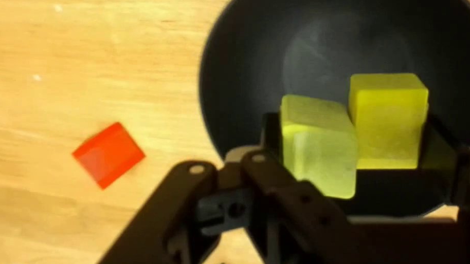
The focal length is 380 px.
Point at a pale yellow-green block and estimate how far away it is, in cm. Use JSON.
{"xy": [320, 144], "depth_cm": 14.4}
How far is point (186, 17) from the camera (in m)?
0.279
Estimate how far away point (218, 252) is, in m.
0.379
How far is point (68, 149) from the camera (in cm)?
36.0
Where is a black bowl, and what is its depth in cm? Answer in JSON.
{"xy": [345, 13], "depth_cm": 24.9}
